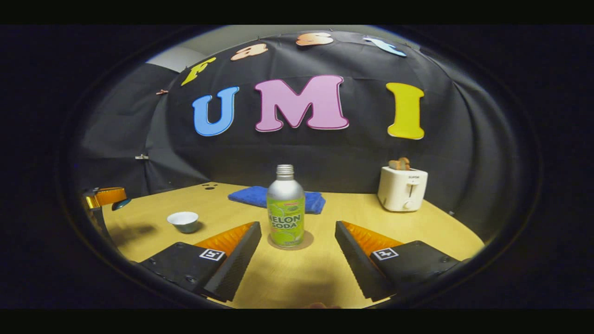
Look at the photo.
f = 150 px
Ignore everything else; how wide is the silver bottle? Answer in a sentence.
The physical width of the silver bottle comes out to 2.9 in.
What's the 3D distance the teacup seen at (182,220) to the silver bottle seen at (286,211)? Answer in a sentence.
Between the teacup and the silver bottle, the distance is 12.6 in.
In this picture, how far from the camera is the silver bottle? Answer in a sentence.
The silver bottle is at a depth of 10.0 in.
